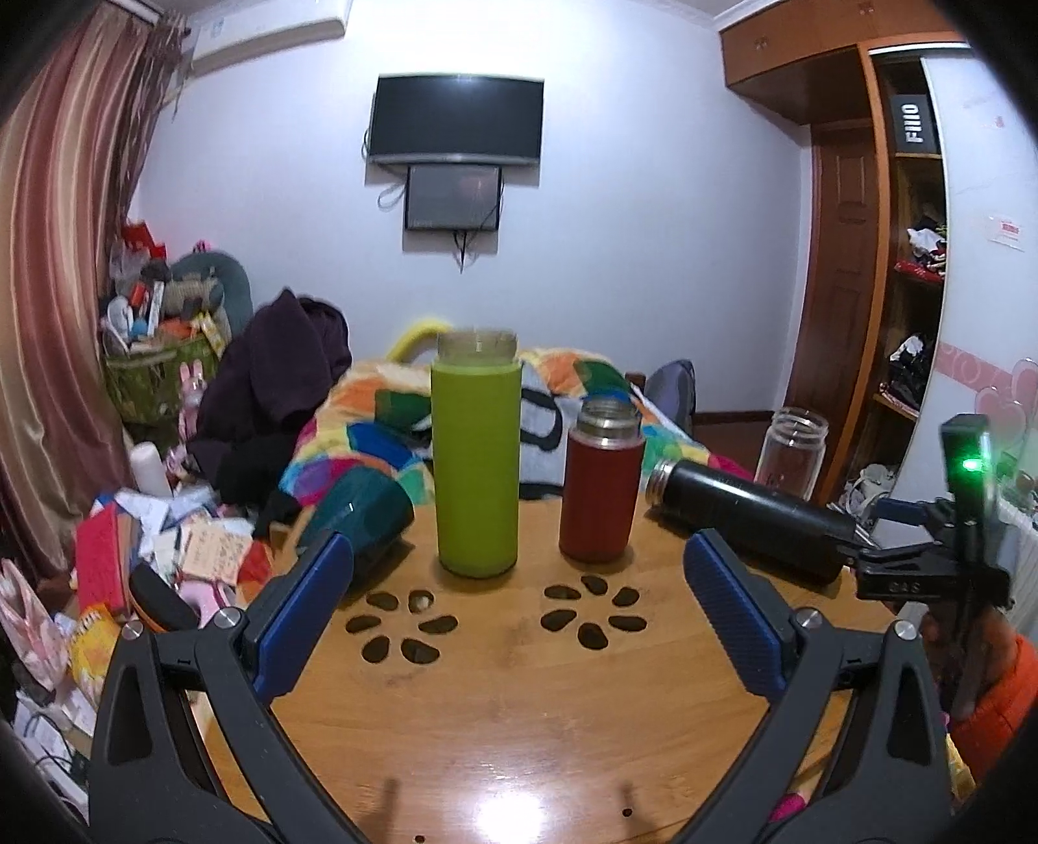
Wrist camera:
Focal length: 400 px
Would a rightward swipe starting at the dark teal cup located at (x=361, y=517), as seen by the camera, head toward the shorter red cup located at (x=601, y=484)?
Yes
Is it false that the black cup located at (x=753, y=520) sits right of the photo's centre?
No
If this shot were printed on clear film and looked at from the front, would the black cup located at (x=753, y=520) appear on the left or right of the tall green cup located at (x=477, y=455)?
Right
